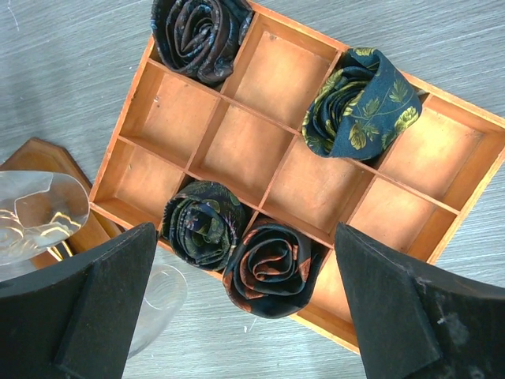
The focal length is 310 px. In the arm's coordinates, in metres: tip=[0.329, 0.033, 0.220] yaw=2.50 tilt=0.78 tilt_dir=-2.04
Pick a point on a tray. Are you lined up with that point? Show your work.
Tray: at (183, 132)
Spot straight below the gripper: (276, 190)
Gap right in the image ≈ -0.108 m
Gap up in the image ≈ 0.066 m
Image right, in the arm's axes = (cos(yaw), sin(yaw)) = (cos(2.50), sin(2.50)) = (-0.801, 0.598)
Image up, in the arm's axes = (-sin(yaw), cos(yaw)) = (-0.598, -0.801)
Move = gap right × image right + gap up × image up = -0.108 × (-0.801, 0.598) + 0.066 × (-0.598, -0.801) = (0.047, -0.117) m
Target = tip + move = (0.329, 0.033) + (0.047, -0.117) = (0.376, -0.084) m
Distance to move = √(0.047² + (-0.117)²) = 0.126 m
Lined up (within 0.02 m)? 0.126 ≥ 0.02, so no
